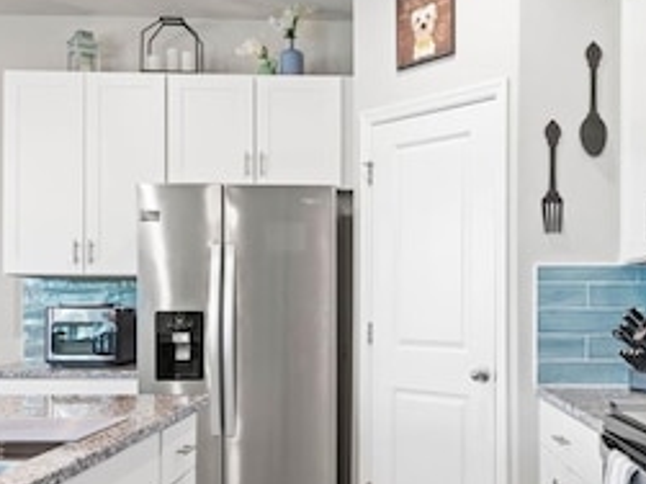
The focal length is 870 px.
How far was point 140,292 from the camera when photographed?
3.99 meters

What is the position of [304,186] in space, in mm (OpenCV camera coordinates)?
(-71, -241, 3968)

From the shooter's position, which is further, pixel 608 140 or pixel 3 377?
pixel 3 377

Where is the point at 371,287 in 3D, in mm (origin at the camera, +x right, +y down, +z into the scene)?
(221, 202, 3819)

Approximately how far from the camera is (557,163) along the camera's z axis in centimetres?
323

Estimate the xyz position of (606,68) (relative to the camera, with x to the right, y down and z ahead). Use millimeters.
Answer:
(1065, -647, 3247)

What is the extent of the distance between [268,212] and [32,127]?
4.33ft

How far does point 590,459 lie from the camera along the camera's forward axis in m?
2.28

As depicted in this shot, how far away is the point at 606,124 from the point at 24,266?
2811 mm

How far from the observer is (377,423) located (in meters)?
3.76

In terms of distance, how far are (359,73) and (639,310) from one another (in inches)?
65.7

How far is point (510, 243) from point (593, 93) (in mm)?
631

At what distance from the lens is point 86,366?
165 inches

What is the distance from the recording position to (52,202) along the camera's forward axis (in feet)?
14.4

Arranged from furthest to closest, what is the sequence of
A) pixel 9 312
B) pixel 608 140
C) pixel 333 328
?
1. pixel 9 312
2. pixel 333 328
3. pixel 608 140

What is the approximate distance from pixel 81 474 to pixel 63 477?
0.51 feet

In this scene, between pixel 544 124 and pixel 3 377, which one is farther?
pixel 3 377

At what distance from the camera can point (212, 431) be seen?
3.90 meters

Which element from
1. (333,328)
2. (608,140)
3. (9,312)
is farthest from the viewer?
(9,312)

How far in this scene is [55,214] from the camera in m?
4.39

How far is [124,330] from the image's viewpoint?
14.0 feet

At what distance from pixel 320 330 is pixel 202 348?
54cm

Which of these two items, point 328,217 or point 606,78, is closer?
point 606,78
